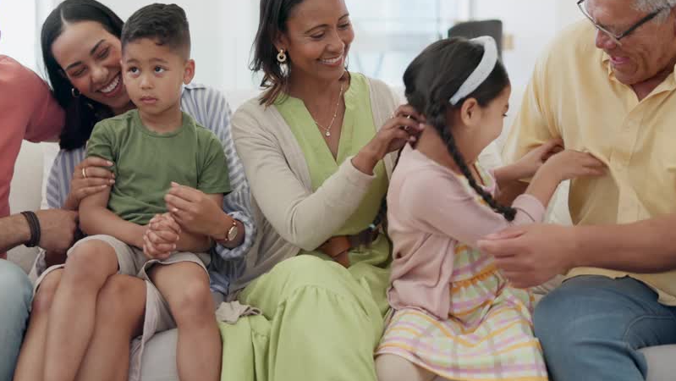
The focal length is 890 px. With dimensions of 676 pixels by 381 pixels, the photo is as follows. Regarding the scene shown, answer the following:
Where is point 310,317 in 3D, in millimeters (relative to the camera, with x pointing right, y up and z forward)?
(-54, -245, 1728)

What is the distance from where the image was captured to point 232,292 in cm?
212

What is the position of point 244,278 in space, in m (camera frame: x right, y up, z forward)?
(-0.22, -0.21, 2.15)

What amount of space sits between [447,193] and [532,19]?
12.0ft

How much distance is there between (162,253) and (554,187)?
84 centimetres

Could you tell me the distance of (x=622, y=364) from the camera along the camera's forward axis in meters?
1.67

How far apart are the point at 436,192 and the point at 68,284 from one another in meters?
0.75

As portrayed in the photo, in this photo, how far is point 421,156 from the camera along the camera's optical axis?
184cm

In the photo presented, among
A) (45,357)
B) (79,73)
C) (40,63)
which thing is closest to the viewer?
(45,357)

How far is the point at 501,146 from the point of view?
2522mm

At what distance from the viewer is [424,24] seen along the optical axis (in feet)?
18.7

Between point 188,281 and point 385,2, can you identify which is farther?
point 385,2

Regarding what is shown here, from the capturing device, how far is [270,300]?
1.89 meters

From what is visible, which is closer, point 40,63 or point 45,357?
point 45,357

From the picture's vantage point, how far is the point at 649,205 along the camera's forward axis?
1.88 m

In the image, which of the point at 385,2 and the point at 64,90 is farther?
the point at 385,2

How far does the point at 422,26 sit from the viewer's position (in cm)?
569

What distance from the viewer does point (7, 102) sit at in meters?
2.07

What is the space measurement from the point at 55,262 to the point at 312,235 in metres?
0.61

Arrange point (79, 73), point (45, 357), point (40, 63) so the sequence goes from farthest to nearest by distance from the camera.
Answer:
1. point (40, 63)
2. point (79, 73)
3. point (45, 357)

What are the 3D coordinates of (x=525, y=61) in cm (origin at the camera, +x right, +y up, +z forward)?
(112, 77, 527)

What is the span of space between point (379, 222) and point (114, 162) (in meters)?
0.64

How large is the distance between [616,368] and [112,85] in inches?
50.4
